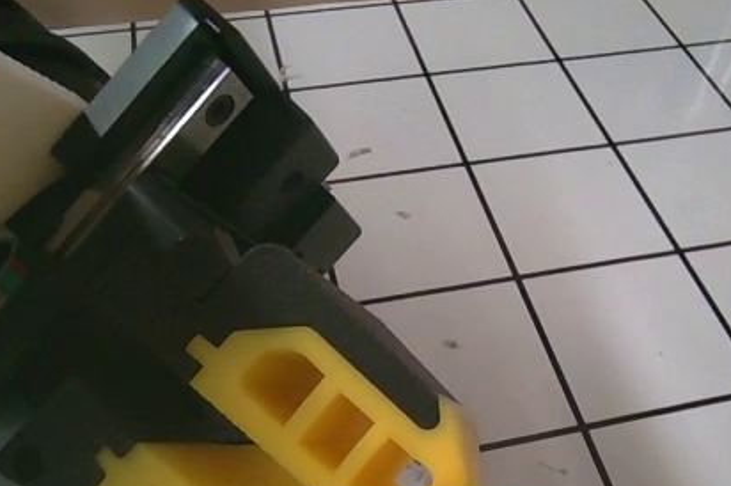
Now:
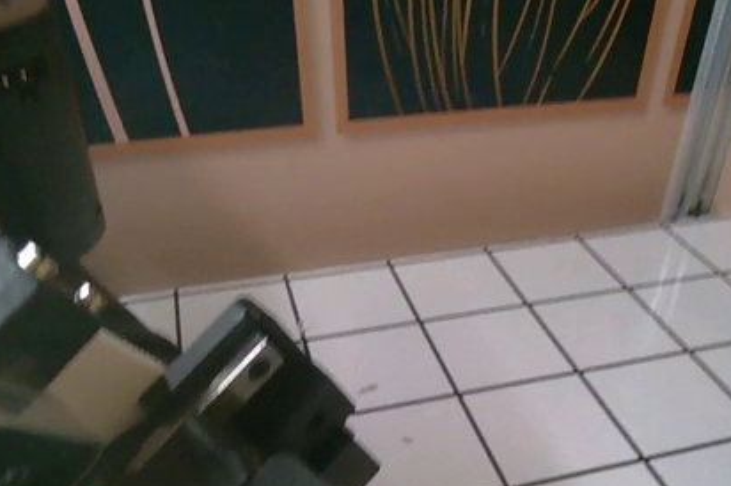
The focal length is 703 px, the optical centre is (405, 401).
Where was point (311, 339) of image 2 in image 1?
[295, 89]
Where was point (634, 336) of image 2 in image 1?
[684, 105]
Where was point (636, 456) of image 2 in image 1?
[670, 248]
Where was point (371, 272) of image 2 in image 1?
[372, 10]
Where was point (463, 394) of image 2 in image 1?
[473, 164]
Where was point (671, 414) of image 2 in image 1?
[718, 200]
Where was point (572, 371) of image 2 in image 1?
[605, 144]
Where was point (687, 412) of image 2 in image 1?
out of view
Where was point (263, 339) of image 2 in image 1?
moved
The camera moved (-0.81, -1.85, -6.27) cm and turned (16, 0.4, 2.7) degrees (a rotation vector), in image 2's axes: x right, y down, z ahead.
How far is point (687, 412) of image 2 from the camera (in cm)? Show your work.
Match in image 1: out of view, so can't triangulate
Estimated depth ≈ 51.7 cm
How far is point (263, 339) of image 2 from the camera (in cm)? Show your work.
Match in image 1: it moved, so can't triangulate
Estimated depth ≈ 15.8 cm
